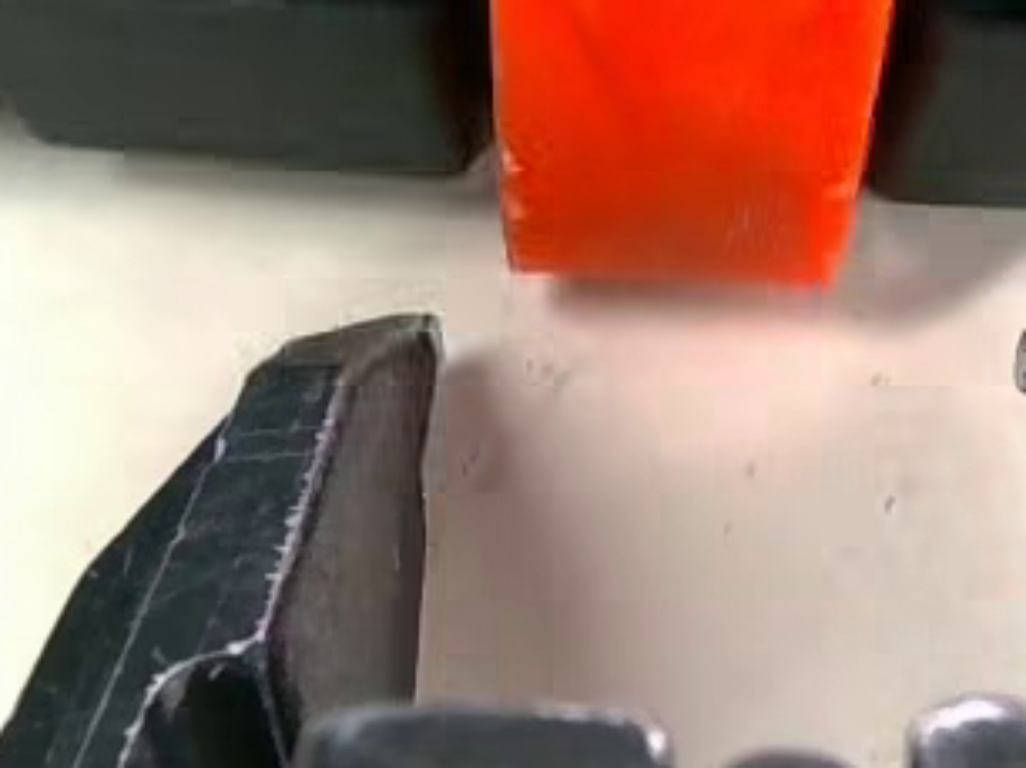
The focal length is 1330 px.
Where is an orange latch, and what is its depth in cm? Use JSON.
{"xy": [692, 68], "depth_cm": 8.7}
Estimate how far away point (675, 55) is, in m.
0.086
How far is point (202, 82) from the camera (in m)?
0.100
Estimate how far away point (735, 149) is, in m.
0.094
